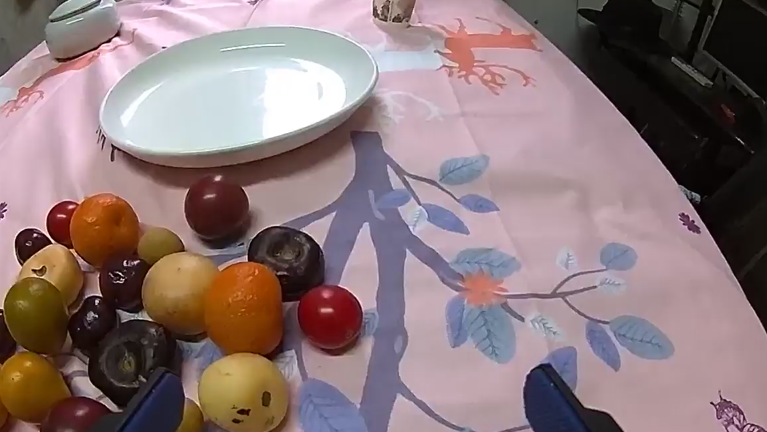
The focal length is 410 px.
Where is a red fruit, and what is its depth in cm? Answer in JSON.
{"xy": [329, 312], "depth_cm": 19.2}
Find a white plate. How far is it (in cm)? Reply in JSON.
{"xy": [222, 99], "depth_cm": 35.3}
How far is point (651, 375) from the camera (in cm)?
18.2
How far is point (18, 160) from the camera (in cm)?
30.9
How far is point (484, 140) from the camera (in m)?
0.318
